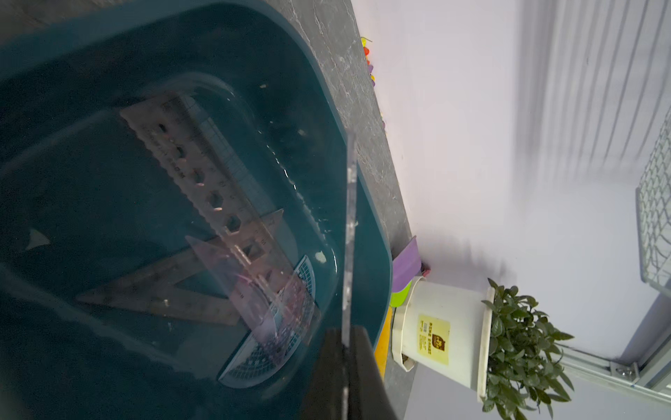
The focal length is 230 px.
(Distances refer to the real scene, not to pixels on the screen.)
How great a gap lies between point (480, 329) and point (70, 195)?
1.438ft

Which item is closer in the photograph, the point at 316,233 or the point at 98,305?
the point at 98,305

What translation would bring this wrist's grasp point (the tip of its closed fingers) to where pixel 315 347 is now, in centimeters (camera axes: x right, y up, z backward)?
(-2.0, -7.1, -12.3)

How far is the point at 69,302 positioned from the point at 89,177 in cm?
5.3

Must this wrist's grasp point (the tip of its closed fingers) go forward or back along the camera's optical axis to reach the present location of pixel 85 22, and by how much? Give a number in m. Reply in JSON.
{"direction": "back", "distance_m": 0.034}

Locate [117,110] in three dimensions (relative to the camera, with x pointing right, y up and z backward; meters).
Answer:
(-0.104, 0.043, -0.111)

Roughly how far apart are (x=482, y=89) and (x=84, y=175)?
0.371 m

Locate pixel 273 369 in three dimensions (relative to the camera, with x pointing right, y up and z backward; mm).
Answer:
(-53, -126, -196)

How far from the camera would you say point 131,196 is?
0.388 feet

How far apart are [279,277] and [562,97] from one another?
354 millimetres

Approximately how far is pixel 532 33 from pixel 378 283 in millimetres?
289

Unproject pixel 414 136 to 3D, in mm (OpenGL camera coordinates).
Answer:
(121, 103, -370)

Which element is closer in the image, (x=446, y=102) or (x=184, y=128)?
(x=184, y=128)

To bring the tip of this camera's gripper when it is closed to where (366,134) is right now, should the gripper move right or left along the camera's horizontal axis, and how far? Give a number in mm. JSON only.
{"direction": "right", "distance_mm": 37}

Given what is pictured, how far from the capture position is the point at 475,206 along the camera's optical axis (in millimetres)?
401

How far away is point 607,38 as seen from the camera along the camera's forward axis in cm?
22.4

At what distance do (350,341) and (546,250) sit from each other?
46.6cm

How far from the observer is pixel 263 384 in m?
0.188

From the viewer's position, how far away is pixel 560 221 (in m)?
0.354

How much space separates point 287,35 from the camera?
0.368ft

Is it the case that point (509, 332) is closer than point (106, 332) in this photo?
No

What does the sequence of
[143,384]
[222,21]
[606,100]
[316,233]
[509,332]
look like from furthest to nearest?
[509,332], [606,100], [316,233], [143,384], [222,21]

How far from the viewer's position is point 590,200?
31.8 centimetres

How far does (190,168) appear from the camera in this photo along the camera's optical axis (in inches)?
5.42

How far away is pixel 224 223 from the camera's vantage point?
15.5 centimetres

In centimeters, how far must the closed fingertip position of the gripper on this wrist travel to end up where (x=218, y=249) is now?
9.9

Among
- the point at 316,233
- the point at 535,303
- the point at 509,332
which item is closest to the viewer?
the point at 316,233
